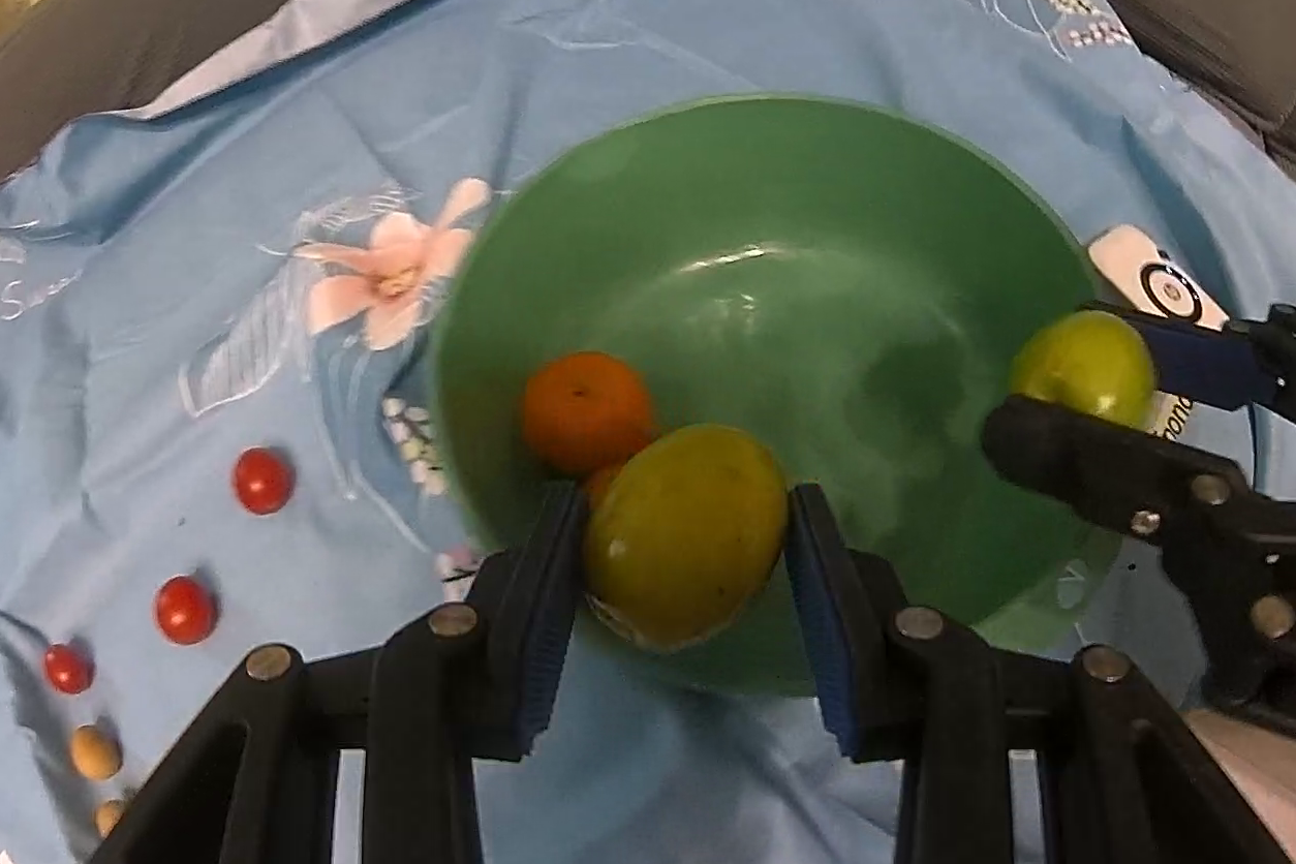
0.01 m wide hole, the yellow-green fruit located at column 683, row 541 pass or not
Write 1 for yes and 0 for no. 0
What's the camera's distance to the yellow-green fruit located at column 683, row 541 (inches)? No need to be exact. 4 in
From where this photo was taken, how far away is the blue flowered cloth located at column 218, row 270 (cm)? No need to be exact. 30 cm
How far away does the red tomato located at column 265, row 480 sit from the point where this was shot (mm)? 214 mm
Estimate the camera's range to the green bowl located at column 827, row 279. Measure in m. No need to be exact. 0.26 m
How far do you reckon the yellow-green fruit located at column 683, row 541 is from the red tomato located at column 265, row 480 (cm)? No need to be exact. 21 cm
